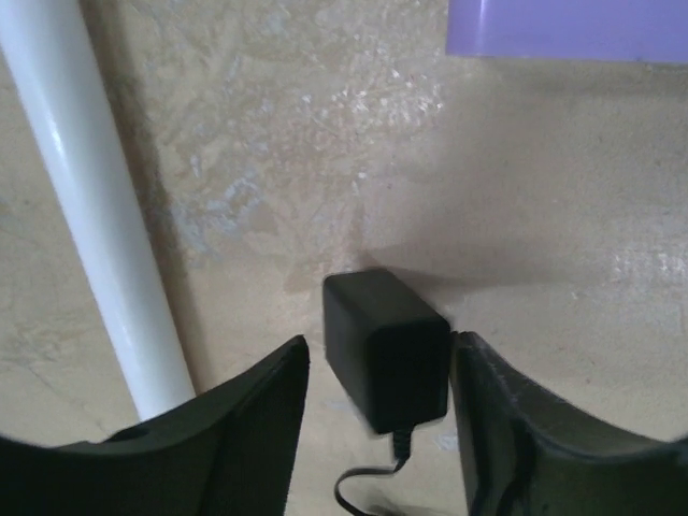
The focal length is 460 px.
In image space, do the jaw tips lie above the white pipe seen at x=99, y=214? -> No.
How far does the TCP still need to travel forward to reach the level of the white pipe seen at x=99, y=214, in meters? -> Around 0.05 meters.
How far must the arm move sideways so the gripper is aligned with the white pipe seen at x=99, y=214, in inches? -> 4 inches to the left.
